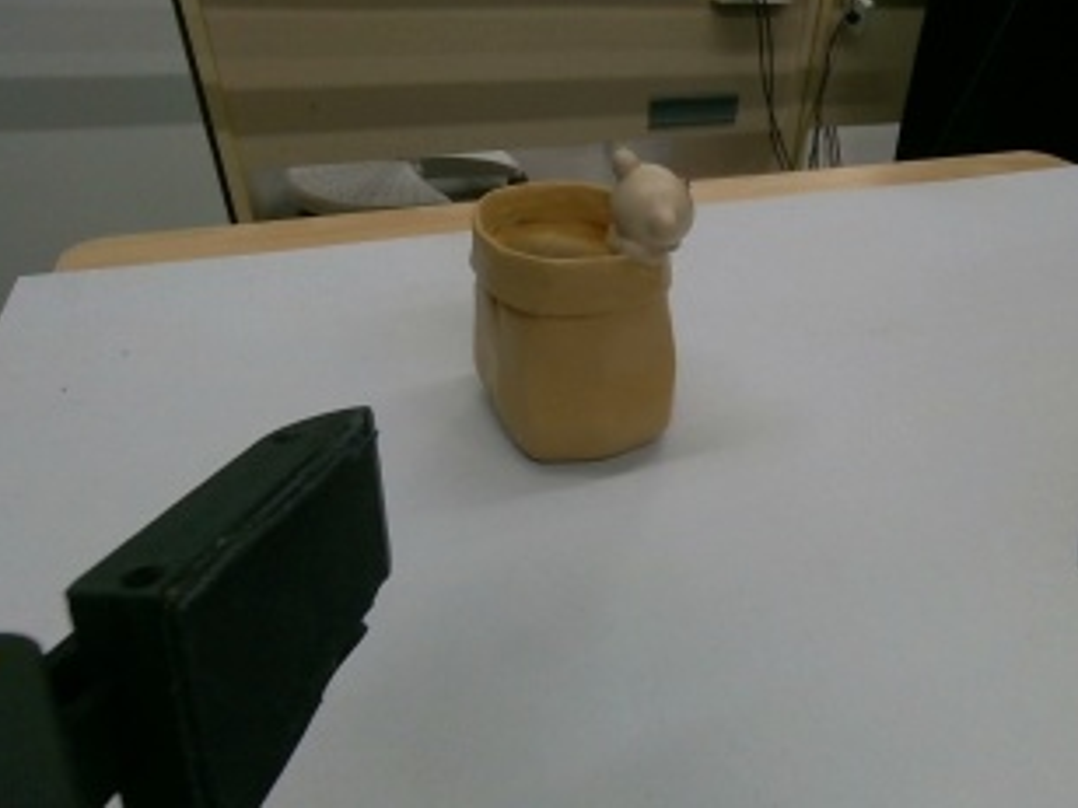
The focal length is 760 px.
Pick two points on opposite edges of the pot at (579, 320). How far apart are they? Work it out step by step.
Physical span ≈ 10.7 cm
Edge pixels: (574, 183), (574, 459)
Span in the image = 459 − 183 = 276 px
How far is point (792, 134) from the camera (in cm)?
171.5
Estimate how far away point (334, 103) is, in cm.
129.4
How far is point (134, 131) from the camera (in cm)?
116.0
